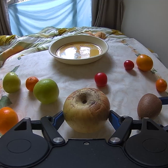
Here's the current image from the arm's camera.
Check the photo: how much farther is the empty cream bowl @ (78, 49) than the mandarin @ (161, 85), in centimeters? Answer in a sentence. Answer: The distance from the camera to the empty cream bowl @ (78, 49) minus the distance to the mandarin @ (161, 85) comes out to 13.1 centimetres.
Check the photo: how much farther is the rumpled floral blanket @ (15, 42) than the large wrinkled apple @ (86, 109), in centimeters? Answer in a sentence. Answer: The distance from the camera to the rumpled floral blanket @ (15, 42) minus the distance to the large wrinkled apple @ (86, 109) comes out to 57.7 centimetres.
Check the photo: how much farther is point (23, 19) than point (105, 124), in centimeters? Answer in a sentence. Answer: The distance from the camera to point (23, 19) minus the distance to point (105, 124) comes out to 85.5 centimetres.
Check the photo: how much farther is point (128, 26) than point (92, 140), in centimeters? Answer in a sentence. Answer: The distance from the camera to point (128, 26) minus the distance to point (92, 140) comes out to 96.5 centimetres.
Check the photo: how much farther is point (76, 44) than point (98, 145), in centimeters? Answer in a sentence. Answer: The distance from the camera to point (76, 44) minus the distance to point (98, 145) comes out to 30.3 centimetres.
